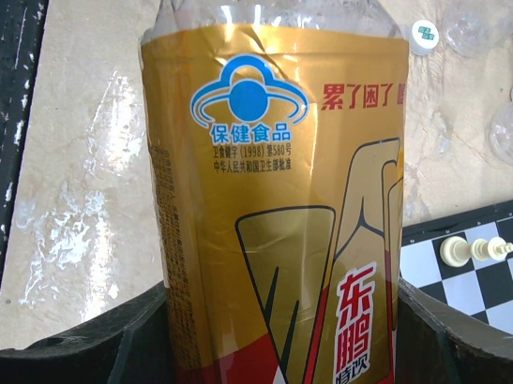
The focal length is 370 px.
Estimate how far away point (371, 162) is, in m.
0.079
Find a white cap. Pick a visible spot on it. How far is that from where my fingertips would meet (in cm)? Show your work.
Where the fingertips would meet: pixel (287, 274), depth ≈ 14.9 cm
White cap: pixel (424, 36), depth ≈ 34.4 cm
Ahead = object depth - fingertip depth = 34.4 - 14.9 = 19.5 cm
Right of the fingertips ≈ 12.7 cm
Down from the fingertips ≈ -20.0 cm
Straight-line distance = sqrt(ahead^2 + right^2 + down^2) = sqrt(19.5^2 + 12.7^2 + (-20.0)^2) = 30.7 cm
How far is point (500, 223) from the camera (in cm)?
33.1
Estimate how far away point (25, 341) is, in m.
0.247
